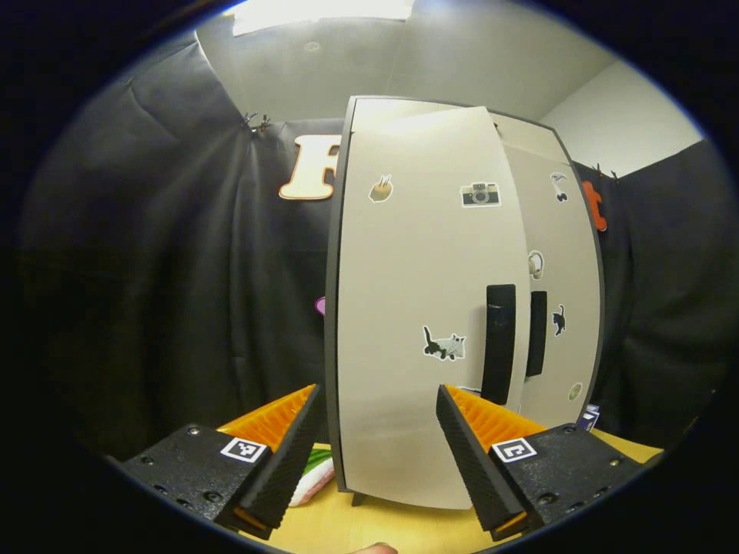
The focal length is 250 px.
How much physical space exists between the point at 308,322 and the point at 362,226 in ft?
1.450

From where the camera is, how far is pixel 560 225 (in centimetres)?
35.6

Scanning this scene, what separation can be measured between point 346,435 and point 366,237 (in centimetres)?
34.8

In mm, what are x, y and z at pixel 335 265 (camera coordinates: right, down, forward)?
(-50, -20, 353)

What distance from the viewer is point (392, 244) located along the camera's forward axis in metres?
0.343

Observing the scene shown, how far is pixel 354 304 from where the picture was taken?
337 mm

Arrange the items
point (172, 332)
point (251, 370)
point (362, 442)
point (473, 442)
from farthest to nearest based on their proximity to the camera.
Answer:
point (251, 370), point (172, 332), point (362, 442), point (473, 442)

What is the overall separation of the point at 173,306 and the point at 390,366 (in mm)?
525

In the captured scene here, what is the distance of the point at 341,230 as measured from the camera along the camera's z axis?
363 mm

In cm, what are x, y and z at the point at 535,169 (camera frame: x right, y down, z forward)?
(33.6, -25.3, 37.4)

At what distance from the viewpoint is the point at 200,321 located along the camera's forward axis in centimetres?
53.5

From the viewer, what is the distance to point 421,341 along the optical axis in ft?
1.032

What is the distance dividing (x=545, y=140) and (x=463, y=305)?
51.1 centimetres

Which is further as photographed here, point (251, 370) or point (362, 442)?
point (251, 370)

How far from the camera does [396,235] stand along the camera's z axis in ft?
1.130

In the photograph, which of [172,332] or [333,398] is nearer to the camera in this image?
[333,398]

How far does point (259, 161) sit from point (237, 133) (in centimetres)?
16.8

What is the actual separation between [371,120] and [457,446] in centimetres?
55.5

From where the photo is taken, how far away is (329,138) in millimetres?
744

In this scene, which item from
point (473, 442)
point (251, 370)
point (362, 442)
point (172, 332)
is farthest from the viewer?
point (251, 370)

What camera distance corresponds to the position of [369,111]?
412mm

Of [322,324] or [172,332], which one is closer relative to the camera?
[172,332]

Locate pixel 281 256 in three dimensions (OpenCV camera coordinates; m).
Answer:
(-0.265, -0.069, 0.703)
